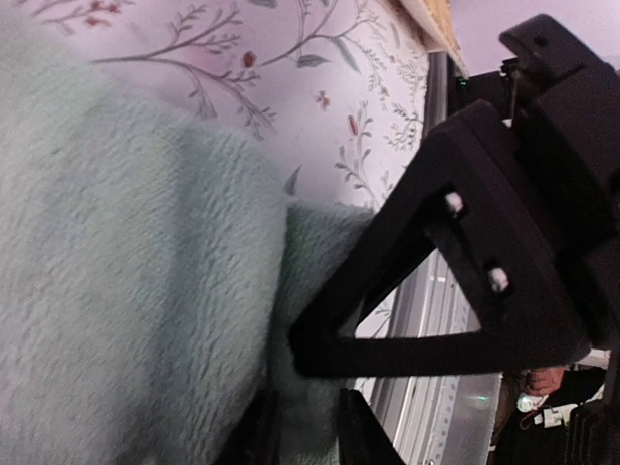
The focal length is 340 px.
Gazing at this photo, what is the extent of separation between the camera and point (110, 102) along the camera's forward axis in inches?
2.62

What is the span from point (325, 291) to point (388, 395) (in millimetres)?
139

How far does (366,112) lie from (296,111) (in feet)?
0.208

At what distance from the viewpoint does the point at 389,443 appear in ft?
0.213

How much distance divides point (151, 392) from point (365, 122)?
0.534 feet

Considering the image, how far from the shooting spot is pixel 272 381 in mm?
100

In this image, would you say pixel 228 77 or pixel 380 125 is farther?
pixel 380 125

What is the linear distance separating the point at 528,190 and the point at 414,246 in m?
0.042

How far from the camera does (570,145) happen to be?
1.87 inches

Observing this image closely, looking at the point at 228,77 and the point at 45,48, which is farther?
the point at 228,77

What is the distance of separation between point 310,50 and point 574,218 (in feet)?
0.434

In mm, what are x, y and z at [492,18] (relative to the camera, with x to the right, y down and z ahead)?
(316, -367, 453)

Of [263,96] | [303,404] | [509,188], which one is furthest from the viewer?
[263,96]

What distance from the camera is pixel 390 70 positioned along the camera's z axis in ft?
0.721

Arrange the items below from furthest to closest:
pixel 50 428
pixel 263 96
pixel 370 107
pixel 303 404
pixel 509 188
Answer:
pixel 370 107 → pixel 263 96 → pixel 303 404 → pixel 509 188 → pixel 50 428

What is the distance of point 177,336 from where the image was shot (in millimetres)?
69

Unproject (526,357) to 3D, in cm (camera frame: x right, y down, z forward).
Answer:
(4.7, 2.7, 6.1)

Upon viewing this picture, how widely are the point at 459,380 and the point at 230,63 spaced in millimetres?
327

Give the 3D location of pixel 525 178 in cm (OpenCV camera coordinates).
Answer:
(5.0, -1.2, 6.8)

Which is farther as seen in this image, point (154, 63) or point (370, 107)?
point (370, 107)

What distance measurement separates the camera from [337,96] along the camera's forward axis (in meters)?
0.158

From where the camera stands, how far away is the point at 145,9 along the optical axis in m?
0.080

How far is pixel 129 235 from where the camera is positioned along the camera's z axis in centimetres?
6.3
